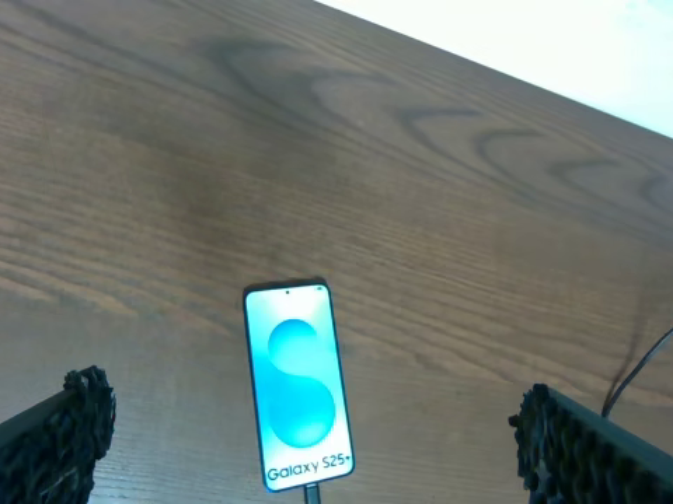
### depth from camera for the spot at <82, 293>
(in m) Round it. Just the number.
0.34

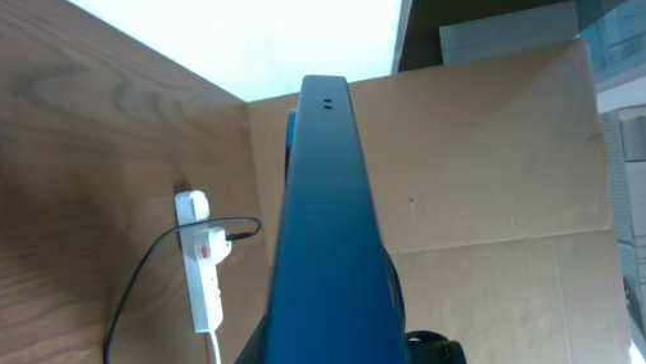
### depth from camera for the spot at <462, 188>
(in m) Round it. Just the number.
0.93

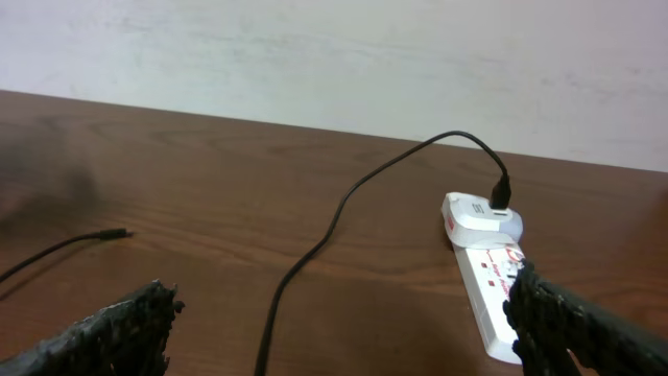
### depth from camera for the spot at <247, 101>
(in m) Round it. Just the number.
0.61

